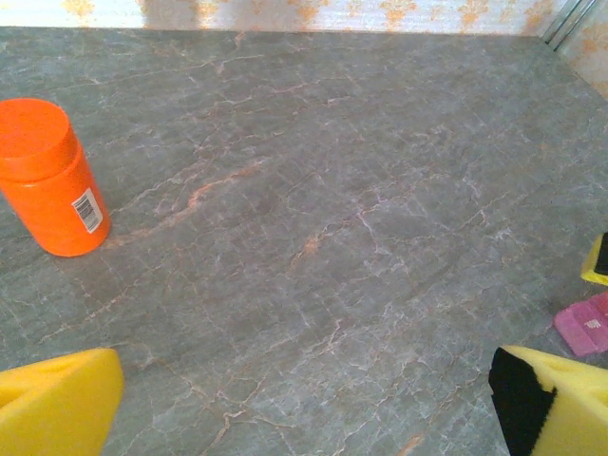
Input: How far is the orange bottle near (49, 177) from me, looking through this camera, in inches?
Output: 8.7 in
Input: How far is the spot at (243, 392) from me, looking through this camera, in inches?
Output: 10.1 in
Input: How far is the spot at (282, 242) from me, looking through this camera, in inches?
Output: 13.0 in
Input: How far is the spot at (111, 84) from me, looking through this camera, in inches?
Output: 15.8 in
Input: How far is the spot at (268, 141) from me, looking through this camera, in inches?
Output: 15.6 in
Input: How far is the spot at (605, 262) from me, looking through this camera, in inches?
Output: 11.2 in
